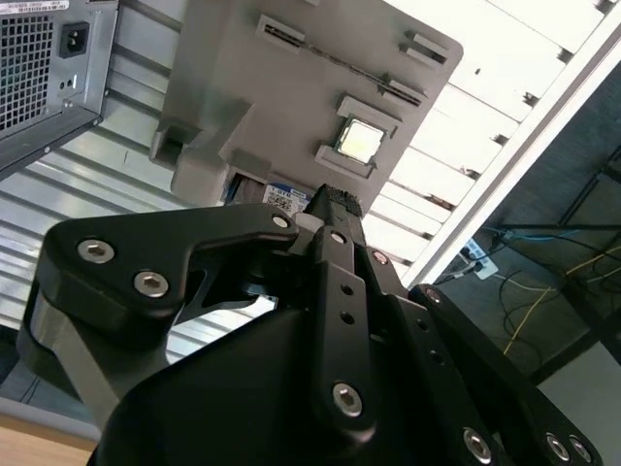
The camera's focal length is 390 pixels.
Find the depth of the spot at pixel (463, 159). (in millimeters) 368 mm
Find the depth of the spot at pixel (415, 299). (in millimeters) 122 mm
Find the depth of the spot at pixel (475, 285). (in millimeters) 1501 mm
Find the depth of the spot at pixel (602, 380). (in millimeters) 1510 mm
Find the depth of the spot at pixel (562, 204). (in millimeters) 1310 mm
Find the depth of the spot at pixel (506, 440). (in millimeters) 89 mm
